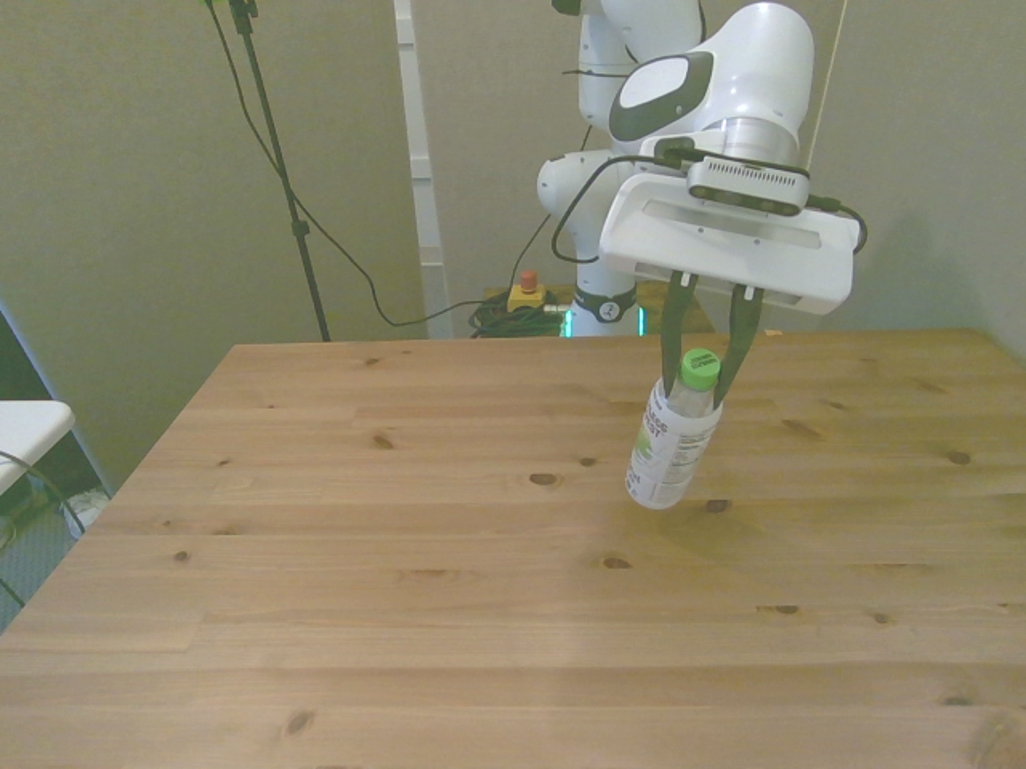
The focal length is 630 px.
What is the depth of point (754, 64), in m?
0.511
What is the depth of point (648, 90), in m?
0.557
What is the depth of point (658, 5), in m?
0.674
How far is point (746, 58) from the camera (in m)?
0.516
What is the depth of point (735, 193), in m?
0.498
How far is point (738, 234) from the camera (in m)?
0.503
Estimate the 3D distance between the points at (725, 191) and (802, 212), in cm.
6.4
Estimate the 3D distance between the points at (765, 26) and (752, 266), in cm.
20.6
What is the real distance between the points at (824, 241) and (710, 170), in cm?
10.5
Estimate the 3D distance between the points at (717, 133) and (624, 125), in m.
0.100
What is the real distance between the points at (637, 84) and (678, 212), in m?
0.144
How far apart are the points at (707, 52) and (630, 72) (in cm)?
7.1
